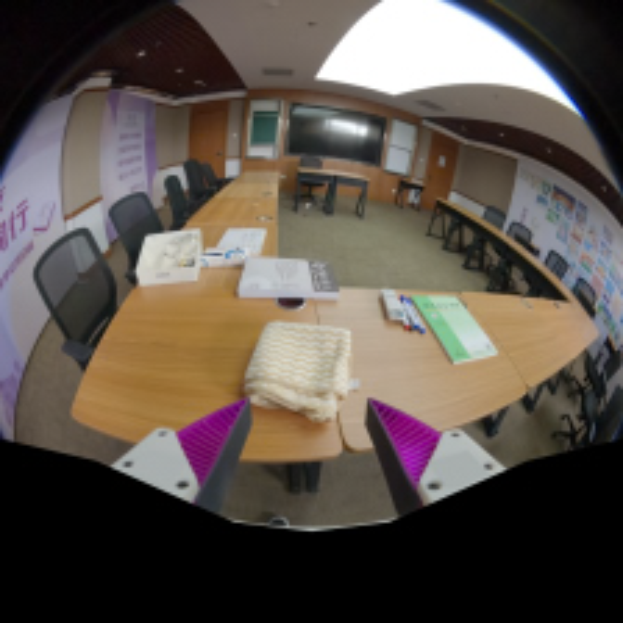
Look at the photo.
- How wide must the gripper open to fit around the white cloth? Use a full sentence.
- To fit around the white cloth, the fingers should spread 0.18 m.
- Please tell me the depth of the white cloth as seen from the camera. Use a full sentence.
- The depth at the white cloth is 0.43 m.
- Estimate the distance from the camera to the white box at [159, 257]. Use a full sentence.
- The camera sees the white box at [159, 257] at a depth of 0.68 m.
